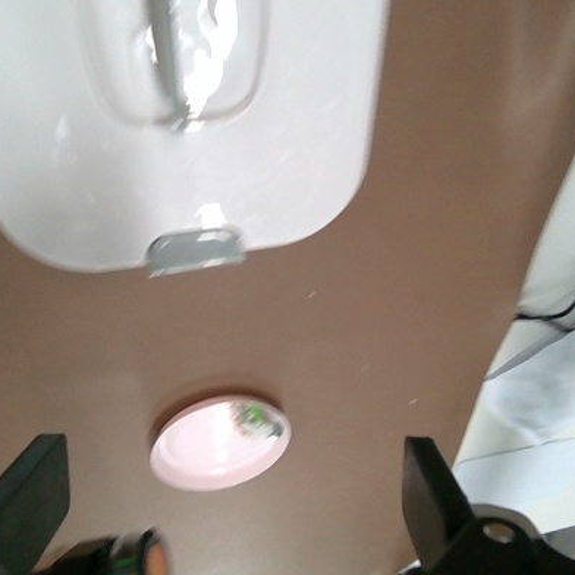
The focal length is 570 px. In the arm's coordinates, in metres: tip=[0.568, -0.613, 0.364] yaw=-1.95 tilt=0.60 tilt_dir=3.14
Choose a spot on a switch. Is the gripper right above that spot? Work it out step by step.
Switch: at (131, 571)
Going straight down, the gripper lands at: (161, 146)
Gap right in the picture ~ -0.049 m
Gap up in the picture ~ -0.129 m
Picture right, in the arm's axes = (cos(yaw), sin(yaw)) = (cos(-1.95), sin(-1.95)) = (-0.370, -0.929)
Picture up, in the arm's axes = (-sin(yaw), cos(yaw)) = (0.929, -0.370)
Move = gap right * picture right + gap up * picture up = -0.049 * (-0.370, -0.929) + (-0.129) * (0.929, -0.370) = (-0.102, 0.093) m
Target = tip + move = (0.568, -0.613) + (-0.102, 0.093) = (0.466, -0.520) m
Distance to move = sqrt((-0.102)**2 + 0.093**2) = 0.138 m
Lined up (within 0.02 m)? 0.138 >= 0.02, so no
